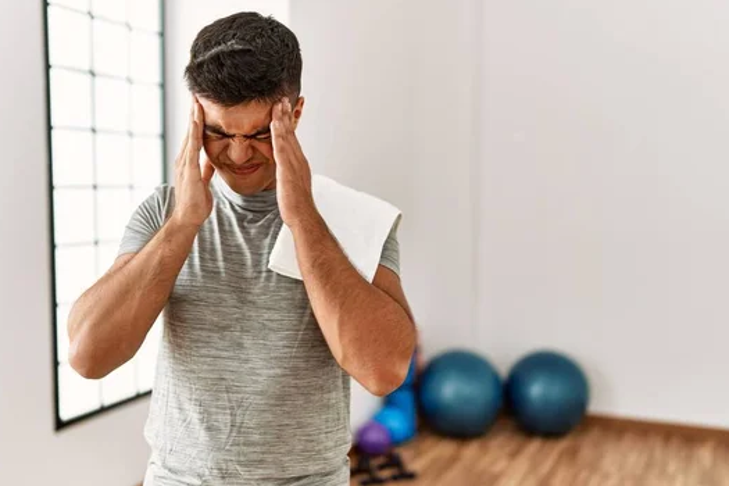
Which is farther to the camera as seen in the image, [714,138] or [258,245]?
[714,138]

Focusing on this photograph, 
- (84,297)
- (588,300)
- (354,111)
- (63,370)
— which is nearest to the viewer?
(84,297)

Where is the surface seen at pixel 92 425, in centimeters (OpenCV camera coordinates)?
(-99, 67, 311)

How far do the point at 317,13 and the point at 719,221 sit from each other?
2.30m

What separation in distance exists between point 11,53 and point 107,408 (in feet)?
4.36

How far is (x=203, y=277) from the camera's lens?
1169 millimetres

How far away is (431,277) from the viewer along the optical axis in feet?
15.9

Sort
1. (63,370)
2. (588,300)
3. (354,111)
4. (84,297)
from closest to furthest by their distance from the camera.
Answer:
(84,297) < (63,370) < (354,111) < (588,300)

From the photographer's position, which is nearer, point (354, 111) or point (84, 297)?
point (84, 297)

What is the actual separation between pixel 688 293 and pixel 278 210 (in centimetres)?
366

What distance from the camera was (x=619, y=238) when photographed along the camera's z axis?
4523mm

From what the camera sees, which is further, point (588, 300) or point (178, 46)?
point (588, 300)

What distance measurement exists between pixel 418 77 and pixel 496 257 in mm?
1095

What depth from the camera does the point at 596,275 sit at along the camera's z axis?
4.59m

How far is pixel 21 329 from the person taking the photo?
276cm

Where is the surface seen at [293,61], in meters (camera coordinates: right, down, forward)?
(-0.10, -0.24, 1.16)

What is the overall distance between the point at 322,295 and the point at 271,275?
10 centimetres

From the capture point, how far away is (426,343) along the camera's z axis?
4909 mm

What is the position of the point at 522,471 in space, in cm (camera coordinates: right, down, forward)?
(72, 103, 388)

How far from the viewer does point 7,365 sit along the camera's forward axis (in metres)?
2.71

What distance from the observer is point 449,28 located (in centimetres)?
477

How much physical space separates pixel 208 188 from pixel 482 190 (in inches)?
146

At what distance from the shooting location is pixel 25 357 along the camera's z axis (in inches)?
109
